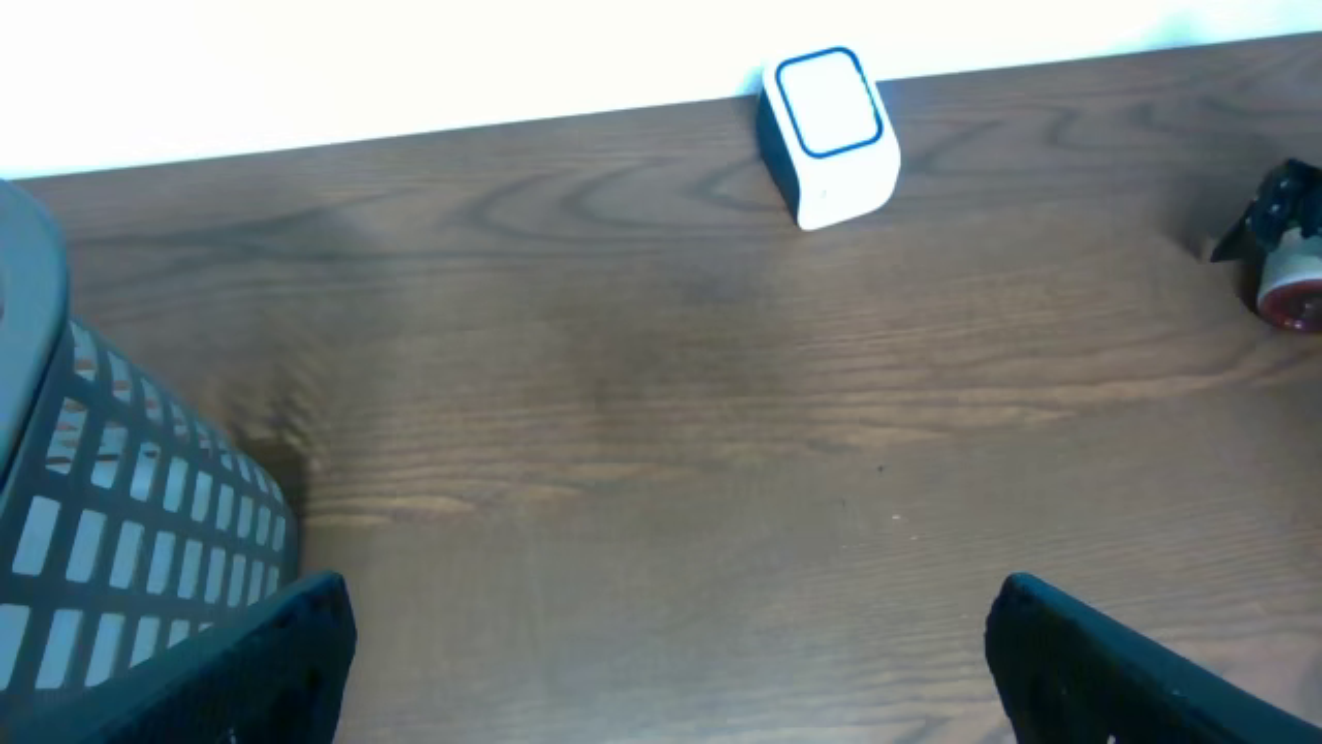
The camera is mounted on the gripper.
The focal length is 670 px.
Query: From the camera's view, to reach the basket located at (149,538), which way must the white barcode scanner travel horizontally? Answer in JSON.
Result: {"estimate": "left"}
Query: If a person carried the white barcode scanner to the basket located at (149,538), would they be moving it farther from the camera or closer to the camera? Answer in JSON.
Result: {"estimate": "closer"}
Query: On the screen, to get to the white barcode scanner, which vertical direction does the basket located at (149,538) need to take? Answer in JSON.
Result: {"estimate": "up"}
Query: At a 5 centimetres opening, is the white barcode scanner too wide for the gripper fingers? Answer in JSON.
Result: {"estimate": true}
